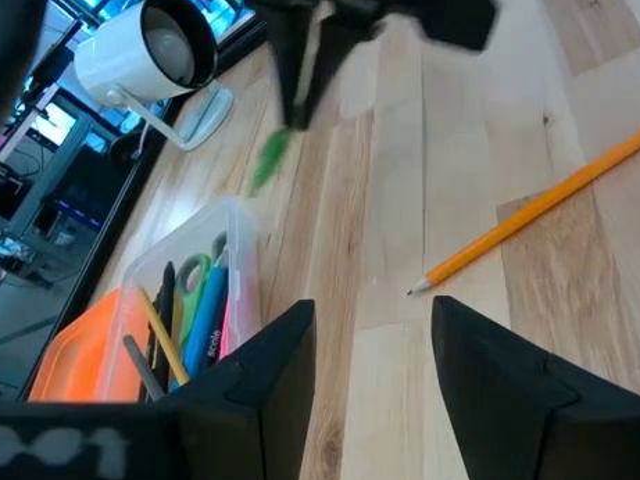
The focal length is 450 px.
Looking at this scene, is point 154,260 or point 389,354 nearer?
point 389,354

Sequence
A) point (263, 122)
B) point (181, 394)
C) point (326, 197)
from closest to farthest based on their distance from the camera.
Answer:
point (181, 394), point (326, 197), point (263, 122)

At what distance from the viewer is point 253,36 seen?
0.65 m

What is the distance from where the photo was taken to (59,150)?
3225 mm

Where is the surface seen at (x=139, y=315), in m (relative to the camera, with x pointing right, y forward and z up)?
(-0.148, 0.374, -0.062)

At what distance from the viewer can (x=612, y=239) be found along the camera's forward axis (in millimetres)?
187

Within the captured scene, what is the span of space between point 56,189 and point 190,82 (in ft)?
9.93

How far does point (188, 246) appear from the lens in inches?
15.37

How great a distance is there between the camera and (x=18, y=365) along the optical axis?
2968 millimetres

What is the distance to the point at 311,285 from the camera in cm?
30.0

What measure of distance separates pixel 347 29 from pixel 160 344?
249 millimetres

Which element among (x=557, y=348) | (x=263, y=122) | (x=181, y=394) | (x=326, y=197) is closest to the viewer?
(x=181, y=394)

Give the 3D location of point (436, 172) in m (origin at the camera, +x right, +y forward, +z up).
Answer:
(0.073, 0.280, 0.042)

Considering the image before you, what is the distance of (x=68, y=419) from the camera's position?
36 mm

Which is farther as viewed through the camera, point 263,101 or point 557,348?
point 263,101

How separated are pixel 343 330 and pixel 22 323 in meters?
3.82

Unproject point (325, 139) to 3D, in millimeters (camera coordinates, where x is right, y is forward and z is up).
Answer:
(5, 392, 87)

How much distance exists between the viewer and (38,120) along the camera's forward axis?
3315 millimetres

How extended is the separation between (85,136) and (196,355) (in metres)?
3.66

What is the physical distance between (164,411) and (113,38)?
56.8 centimetres

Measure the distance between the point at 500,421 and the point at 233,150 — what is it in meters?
0.47

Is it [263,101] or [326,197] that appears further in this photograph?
[263,101]

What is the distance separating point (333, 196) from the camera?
338mm
